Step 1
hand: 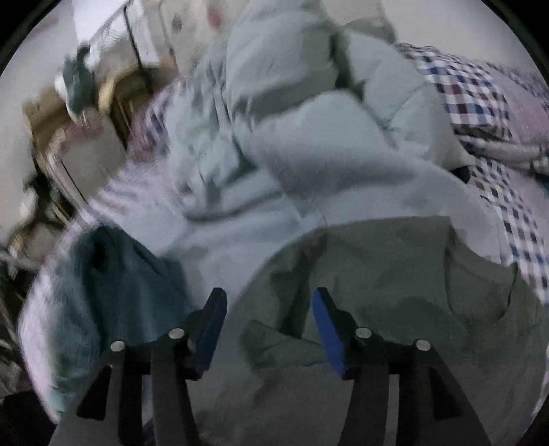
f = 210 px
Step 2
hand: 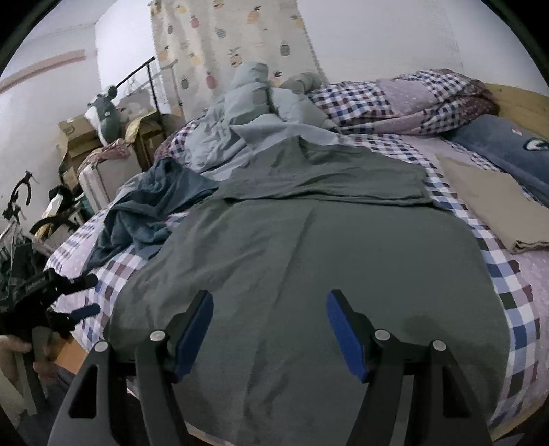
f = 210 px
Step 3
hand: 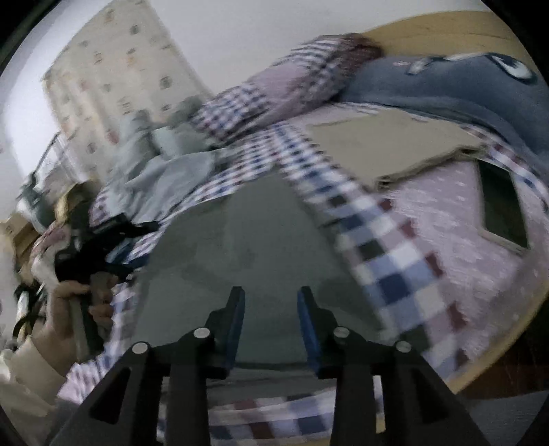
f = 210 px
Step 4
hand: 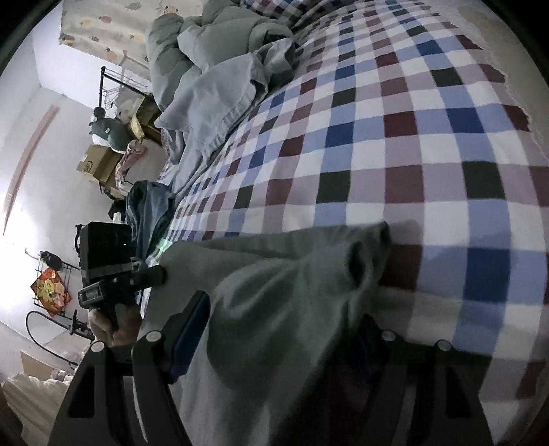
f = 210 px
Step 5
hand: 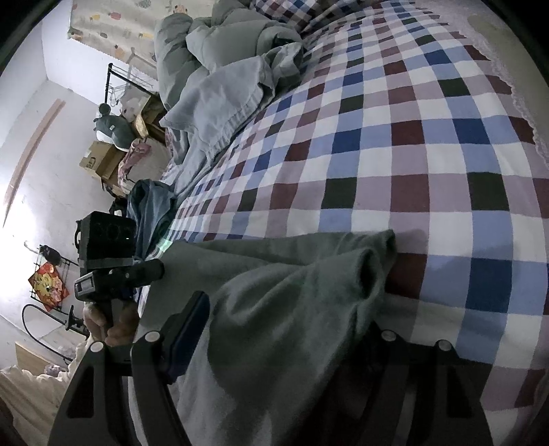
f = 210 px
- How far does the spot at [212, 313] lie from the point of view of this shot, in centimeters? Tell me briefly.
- Maybe 10.8 cm.
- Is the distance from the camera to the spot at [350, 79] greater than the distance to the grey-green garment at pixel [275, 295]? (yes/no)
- Yes.
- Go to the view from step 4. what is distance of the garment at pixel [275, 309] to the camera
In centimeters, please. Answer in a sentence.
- Its depth is about 9.4 cm.
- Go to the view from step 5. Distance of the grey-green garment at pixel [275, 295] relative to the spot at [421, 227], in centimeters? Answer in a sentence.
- I'd say 8.2 cm.
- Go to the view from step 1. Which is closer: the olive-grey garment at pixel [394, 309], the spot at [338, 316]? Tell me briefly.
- The spot at [338, 316].
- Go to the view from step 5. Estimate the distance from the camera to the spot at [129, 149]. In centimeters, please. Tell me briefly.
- Somewhere near 129.2 cm.
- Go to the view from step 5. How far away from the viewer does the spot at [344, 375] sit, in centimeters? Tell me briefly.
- Roughly 8.1 cm from the viewpoint.
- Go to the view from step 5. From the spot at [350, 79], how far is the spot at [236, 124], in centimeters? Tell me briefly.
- approx 19.7 cm
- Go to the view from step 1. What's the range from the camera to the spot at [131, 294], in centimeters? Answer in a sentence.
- It's roughly 18.8 cm from the lens.
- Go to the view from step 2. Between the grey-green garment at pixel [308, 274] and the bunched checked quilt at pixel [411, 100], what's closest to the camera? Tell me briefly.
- Closer: the grey-green garment
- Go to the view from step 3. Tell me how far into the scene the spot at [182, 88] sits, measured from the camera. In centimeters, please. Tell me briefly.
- Somewhere near 104.1 cm.
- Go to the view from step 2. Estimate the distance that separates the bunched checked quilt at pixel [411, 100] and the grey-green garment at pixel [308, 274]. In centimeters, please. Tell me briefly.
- Roughly 90.6 cm in a straight line.
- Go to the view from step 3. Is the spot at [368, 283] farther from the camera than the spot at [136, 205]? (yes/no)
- No.
